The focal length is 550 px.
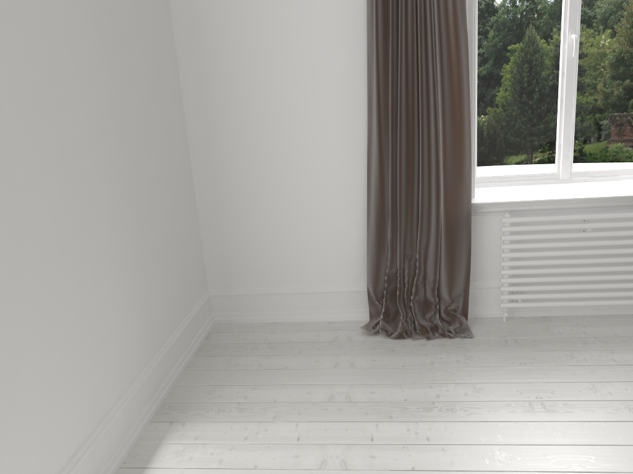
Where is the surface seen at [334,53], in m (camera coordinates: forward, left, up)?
(2.80, -0.09, 0.94)

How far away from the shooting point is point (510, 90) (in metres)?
3.10

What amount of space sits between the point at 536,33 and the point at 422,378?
6.46 feet

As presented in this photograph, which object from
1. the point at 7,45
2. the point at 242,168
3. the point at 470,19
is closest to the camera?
the point at 7,45

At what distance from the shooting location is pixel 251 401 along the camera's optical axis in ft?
7.95

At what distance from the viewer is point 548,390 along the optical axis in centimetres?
233

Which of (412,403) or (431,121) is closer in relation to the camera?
(412,403)

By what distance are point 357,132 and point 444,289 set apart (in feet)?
3.14

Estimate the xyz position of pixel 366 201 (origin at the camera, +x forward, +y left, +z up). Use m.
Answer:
(2.99, -0.27, 0.19)

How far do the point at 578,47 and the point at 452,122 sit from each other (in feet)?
3.04

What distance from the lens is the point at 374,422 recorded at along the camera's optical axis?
2207 millimetres

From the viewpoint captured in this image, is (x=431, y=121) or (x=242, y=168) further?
(x=242, y=168)

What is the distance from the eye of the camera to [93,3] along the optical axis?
6.72 ft

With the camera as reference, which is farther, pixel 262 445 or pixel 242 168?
pixel 242 168

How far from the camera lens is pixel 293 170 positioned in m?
2.99

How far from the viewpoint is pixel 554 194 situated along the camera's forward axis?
289 centimetres

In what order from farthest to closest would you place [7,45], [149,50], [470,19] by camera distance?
1. [470,19]
2. [149,50]
3. [7,45]

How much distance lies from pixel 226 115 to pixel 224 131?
0.08 meters

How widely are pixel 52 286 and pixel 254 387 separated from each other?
44.0 inches

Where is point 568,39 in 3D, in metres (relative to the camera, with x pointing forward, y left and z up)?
(2.96, -1.36, 1.07)

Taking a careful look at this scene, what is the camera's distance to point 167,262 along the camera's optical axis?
264 centimetres

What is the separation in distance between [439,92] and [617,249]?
4.04 feet

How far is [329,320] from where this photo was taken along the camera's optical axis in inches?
125
